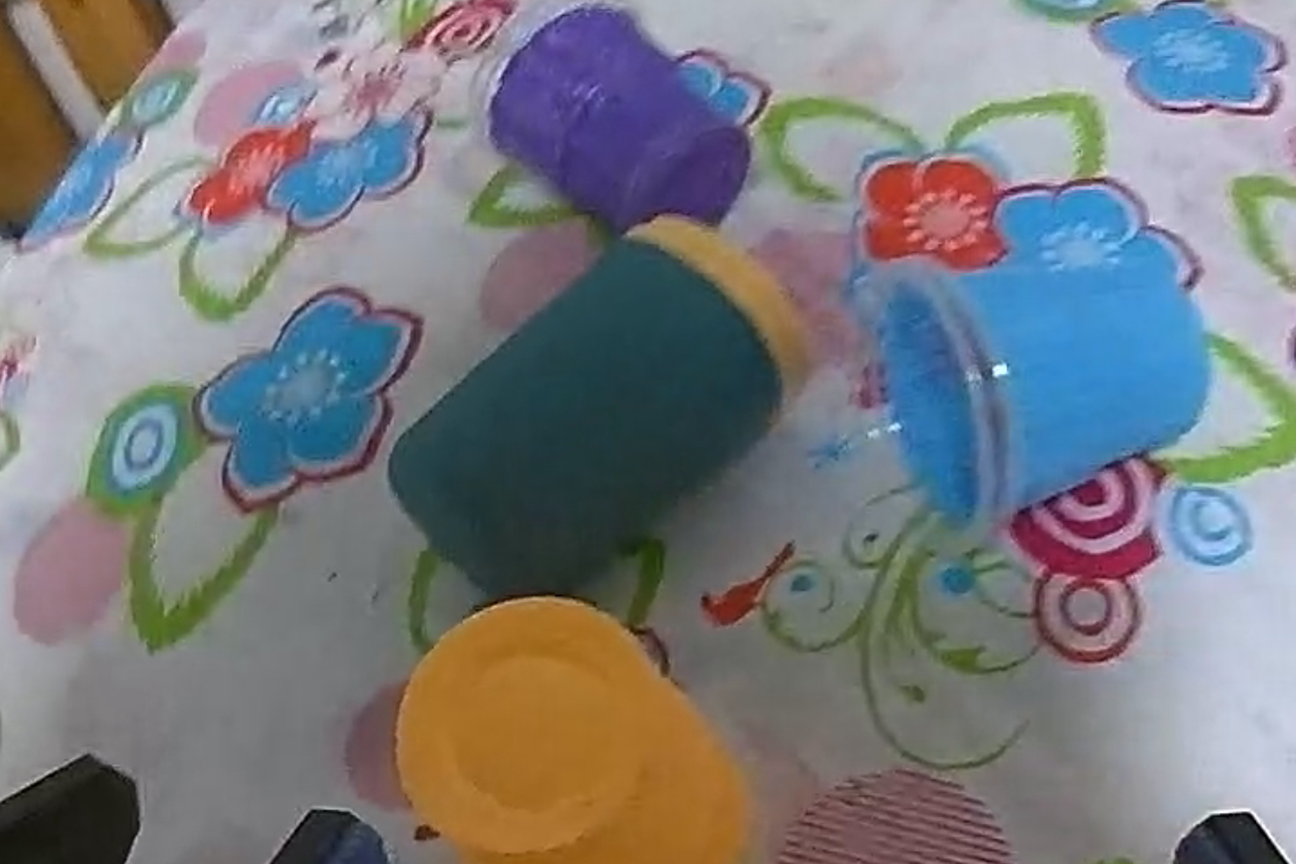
Q1. Now find how far the blue cup at (1022, 378) is from the purple cup at (590, 102).
A1. 179 millimeters

Q2. Tell me how wide the blue cup at (1022, 378) is.
A2. 58 millimeters

Q3. Can you tell how far the blue cup at (1022, 378) is from the camera?
A3. 253 millimeters

